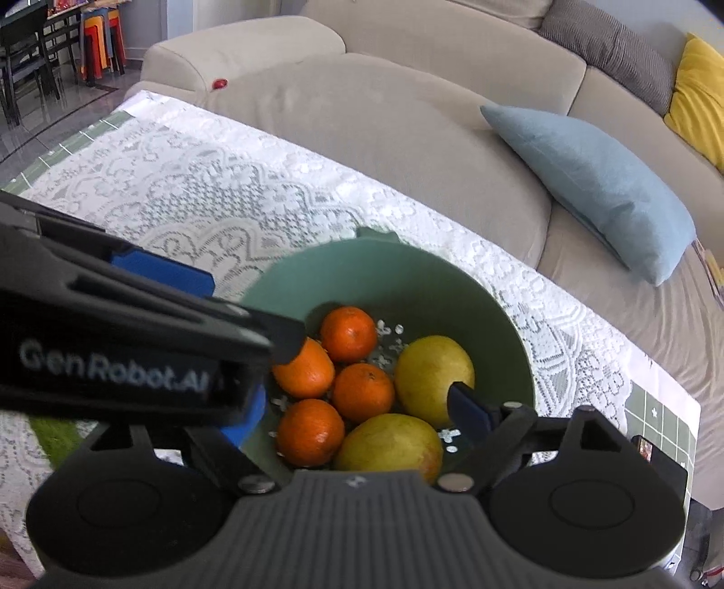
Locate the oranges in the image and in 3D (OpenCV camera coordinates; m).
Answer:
(362, 392), at (0.004, 0.059, 0.225)

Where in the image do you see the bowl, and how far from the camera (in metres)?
(407, 277), 0.262 metres

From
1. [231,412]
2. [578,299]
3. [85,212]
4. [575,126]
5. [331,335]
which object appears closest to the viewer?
[231,412]

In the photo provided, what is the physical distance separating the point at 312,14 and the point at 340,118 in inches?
32.80

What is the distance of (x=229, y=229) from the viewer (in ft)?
1.112

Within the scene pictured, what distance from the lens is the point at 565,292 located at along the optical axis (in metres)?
0.381

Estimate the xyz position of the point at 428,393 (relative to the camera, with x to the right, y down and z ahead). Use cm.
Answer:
(4.7, 5.8, 21.5)

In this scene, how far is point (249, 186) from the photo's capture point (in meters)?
0.385

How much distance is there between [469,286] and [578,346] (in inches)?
8.14

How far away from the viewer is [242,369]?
0.068m

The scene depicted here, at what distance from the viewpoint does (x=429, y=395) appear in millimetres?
215

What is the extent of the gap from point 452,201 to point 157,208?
1.264ft

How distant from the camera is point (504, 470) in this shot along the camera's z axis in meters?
0.063

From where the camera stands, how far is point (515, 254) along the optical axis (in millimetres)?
432

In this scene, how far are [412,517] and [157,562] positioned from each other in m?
0.041

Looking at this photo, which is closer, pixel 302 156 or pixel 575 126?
pixel 302 156

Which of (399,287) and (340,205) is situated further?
(340,205)

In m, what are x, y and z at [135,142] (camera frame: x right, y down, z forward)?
(-0.358, -0.264, 0.418)

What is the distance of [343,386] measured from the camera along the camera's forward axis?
23.0 centimetres
